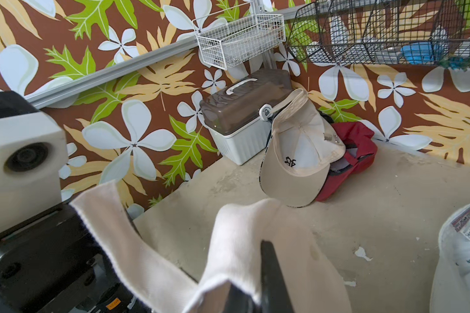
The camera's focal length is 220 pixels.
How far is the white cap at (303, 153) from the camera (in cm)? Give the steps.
Physical span: about 17.5 cm
Edges: (271, 133), (328, 169)
Span in the image = sqrt((328 - 271)^2 + (169 - 133)^2) = 67 px
Distance from the camera = focal length * physical span / span in the image = 220 * 17.5 / 67 = 57.5 cm
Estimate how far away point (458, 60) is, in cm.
36.2
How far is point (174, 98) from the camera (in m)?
0.740
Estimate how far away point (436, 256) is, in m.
0.391
